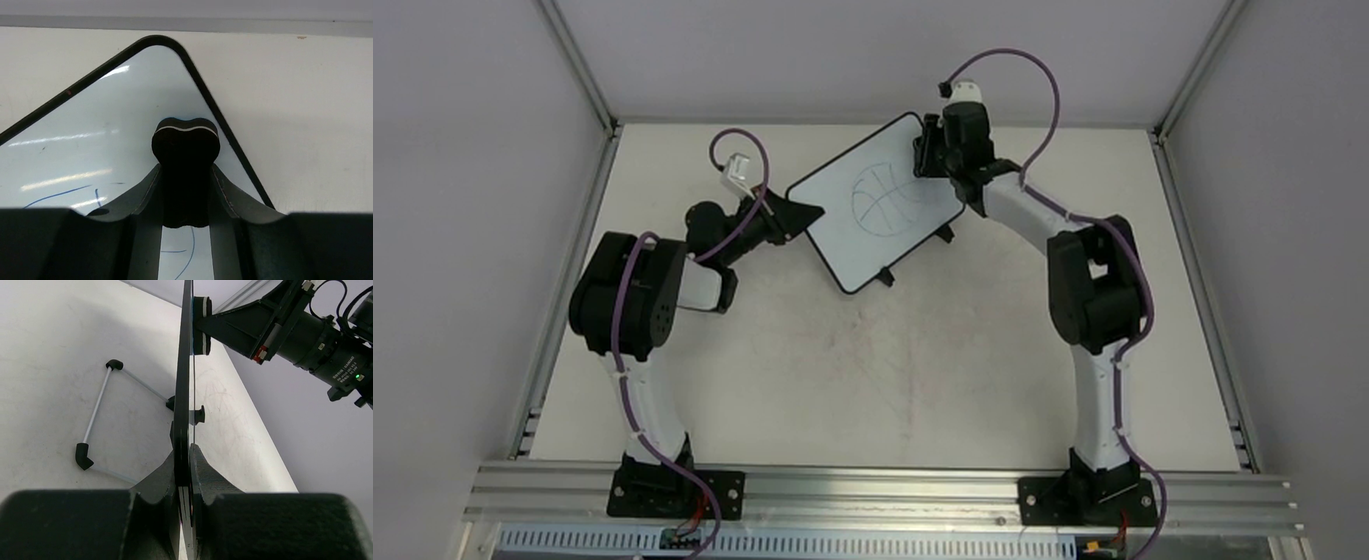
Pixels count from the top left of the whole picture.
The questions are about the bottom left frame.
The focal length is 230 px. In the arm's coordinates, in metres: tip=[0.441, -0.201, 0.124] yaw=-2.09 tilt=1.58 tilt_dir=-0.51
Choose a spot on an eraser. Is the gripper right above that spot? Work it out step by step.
Eraser: at (199, 344)
Where the gripper would land: (96, 495)
Offset right in the picture ≈ 0.041 m
Offset up in the picture ≈ 0.194 m
Picture right, in the arm's axes = (cos(yaw), sin(yaw)) = (cos(-2.09), sin(-2.09)) = (-0.496, -0.868)
Picture up, in the arm's axes = (-sin(yaw), cos(yaw)) = (0.868, -0.496)
Move = offset right × picture right + offset up × picture up = 0.041 × (-0.496, -0.868) + 0.194 × (0.868, -0.496) = (0.148, -0.132) m
Target = tip + move = (0.441, -0.201) + (0.148, -0.132) = (0.589, -0.333) m
Length of the move = √(0.148² + (-0.132)²) = 0.198 m
Lined up (within 0.02 m)? 0.198 ≥ 0.02, so no
